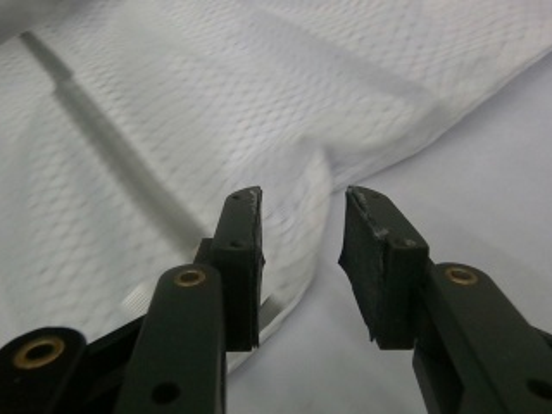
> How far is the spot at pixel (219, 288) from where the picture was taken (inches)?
3 inches
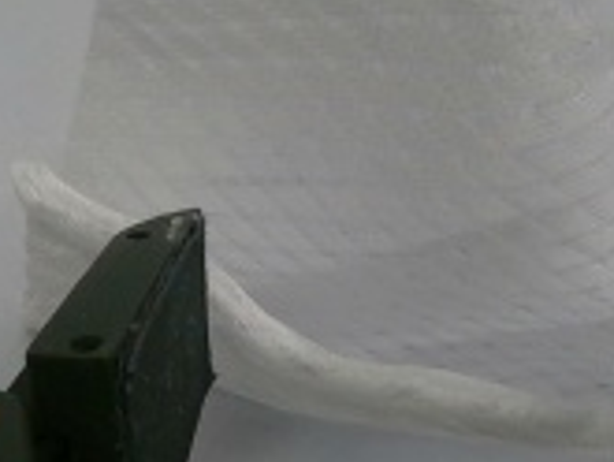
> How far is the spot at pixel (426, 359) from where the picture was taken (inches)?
7 inches
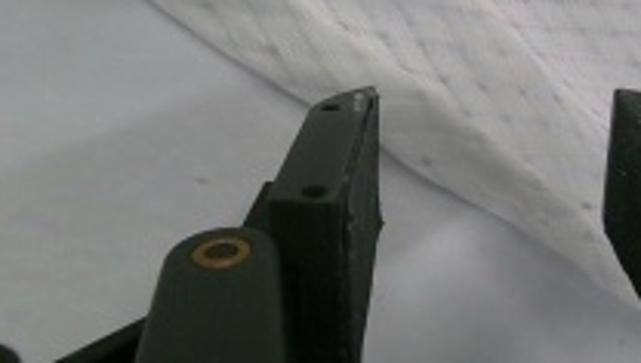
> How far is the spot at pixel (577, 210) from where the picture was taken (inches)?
5 inches
